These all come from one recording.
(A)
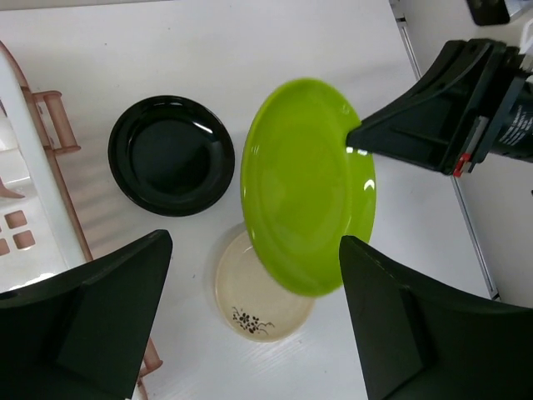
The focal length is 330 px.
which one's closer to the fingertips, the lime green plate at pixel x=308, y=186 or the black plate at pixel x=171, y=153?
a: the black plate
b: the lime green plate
b
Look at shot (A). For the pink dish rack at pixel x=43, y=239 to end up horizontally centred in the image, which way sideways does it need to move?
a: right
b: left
a
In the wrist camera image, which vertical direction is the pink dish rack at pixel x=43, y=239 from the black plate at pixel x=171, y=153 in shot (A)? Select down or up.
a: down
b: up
a
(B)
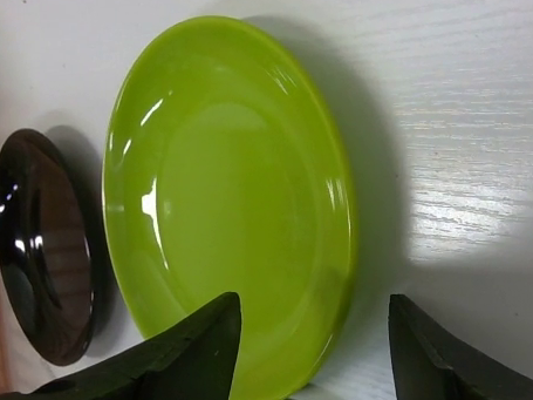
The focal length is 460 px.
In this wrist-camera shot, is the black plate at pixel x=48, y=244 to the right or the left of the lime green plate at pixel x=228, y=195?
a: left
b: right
a
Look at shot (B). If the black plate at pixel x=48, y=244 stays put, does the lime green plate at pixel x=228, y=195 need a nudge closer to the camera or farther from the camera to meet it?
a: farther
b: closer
a
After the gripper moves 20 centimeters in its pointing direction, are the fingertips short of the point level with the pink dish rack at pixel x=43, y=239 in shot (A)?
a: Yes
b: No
b
